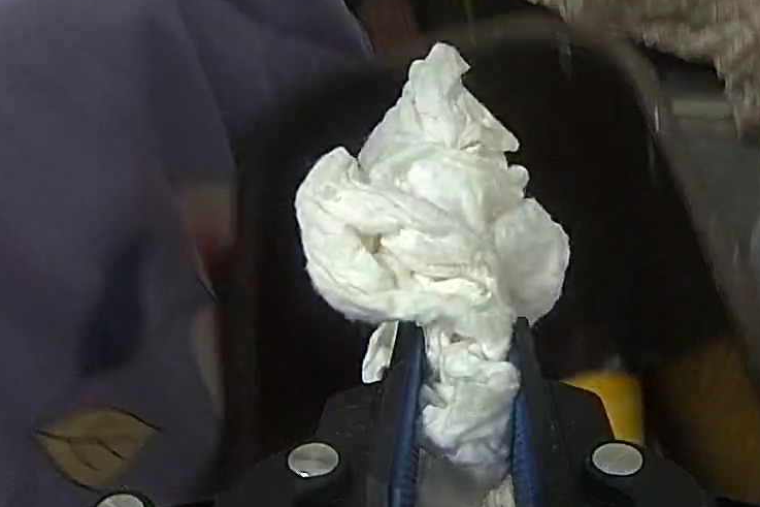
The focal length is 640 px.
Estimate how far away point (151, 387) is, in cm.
19.3
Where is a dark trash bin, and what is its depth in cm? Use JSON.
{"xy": [604, 152], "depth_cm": 35.2}
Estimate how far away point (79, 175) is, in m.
0.17
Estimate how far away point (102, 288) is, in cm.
17.4
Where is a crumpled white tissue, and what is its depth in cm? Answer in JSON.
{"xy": [434, 222], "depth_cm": 11.2}
